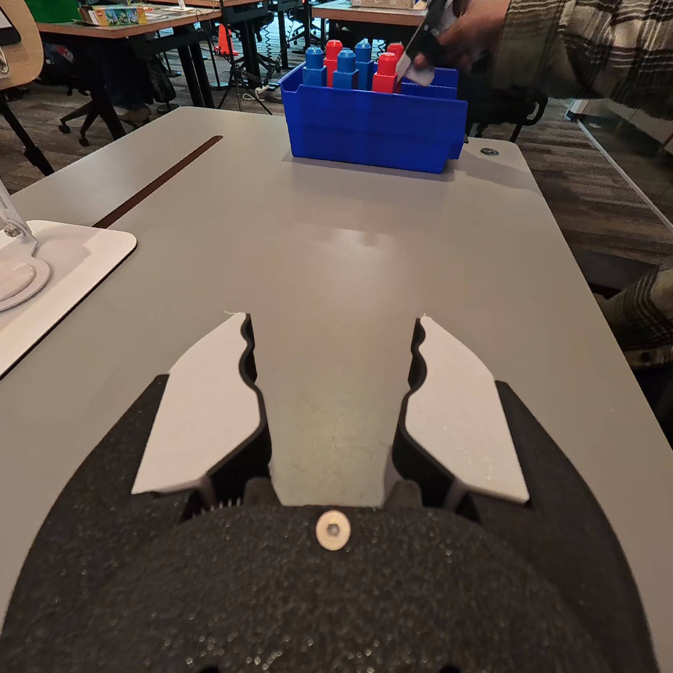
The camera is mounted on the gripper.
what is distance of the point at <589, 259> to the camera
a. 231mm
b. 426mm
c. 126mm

b. 426mm

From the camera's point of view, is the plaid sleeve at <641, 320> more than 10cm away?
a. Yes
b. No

a. Yes

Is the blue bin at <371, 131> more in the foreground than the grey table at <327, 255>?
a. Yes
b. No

b. No

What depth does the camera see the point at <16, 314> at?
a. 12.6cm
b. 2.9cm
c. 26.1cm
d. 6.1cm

c. 26.1cm

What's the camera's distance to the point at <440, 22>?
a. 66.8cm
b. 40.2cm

b. 40.2cm

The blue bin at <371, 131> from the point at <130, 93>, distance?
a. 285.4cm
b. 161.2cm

a. 285.4cm

